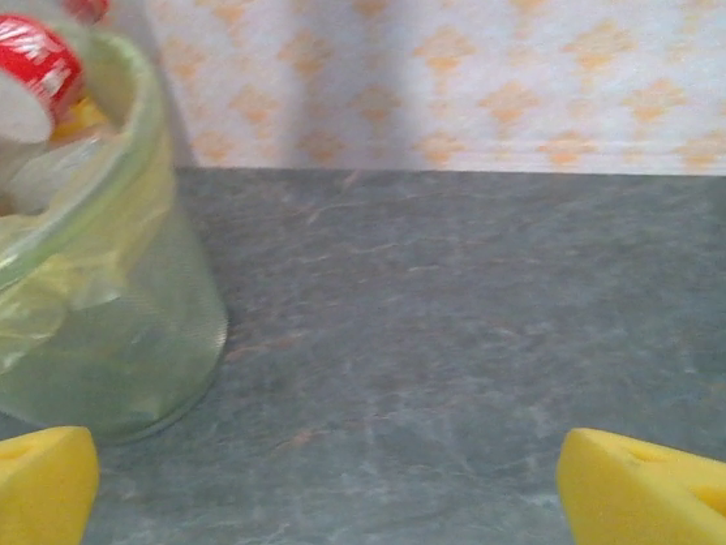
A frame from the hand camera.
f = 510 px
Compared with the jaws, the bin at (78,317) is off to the left.
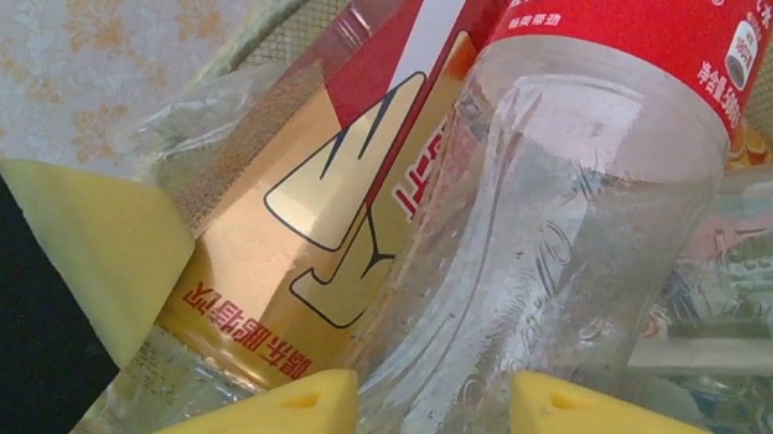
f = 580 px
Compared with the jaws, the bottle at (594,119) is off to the right.
